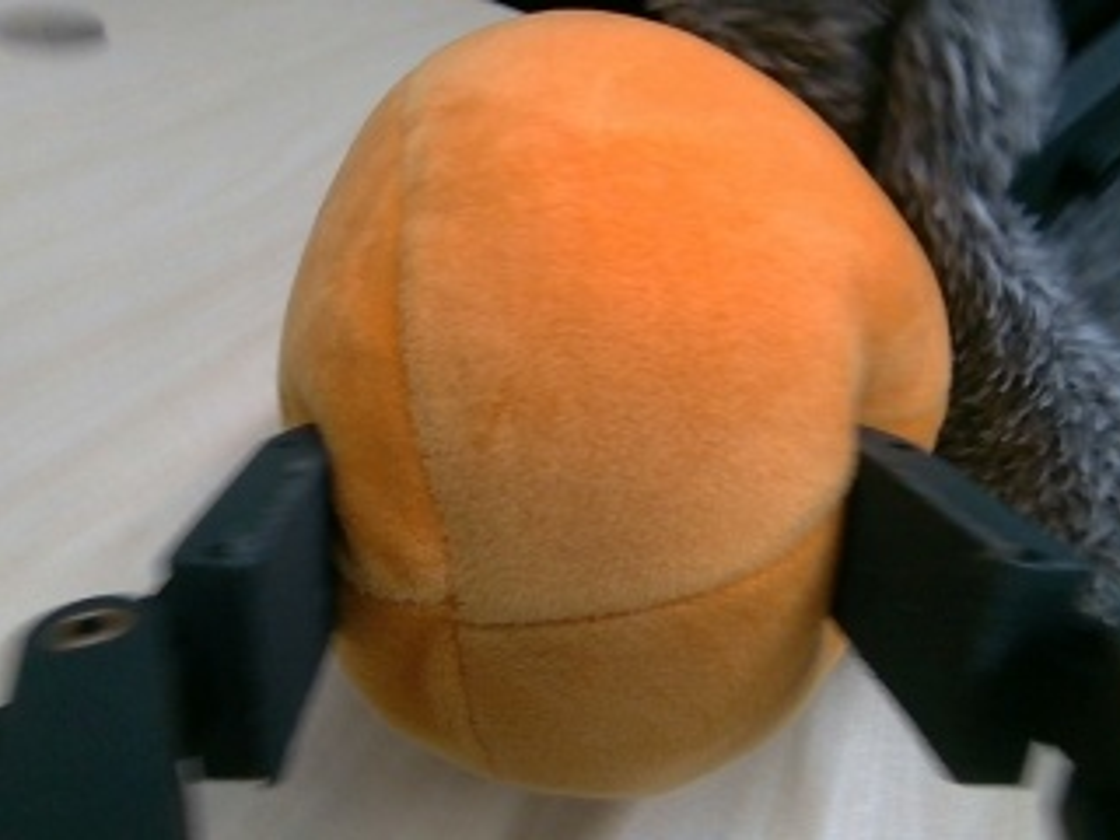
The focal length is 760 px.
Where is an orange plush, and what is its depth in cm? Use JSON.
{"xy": [614, 309], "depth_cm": 7.8}
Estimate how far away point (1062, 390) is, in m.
0.124
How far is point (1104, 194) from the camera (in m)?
0.130
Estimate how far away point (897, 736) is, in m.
0.177
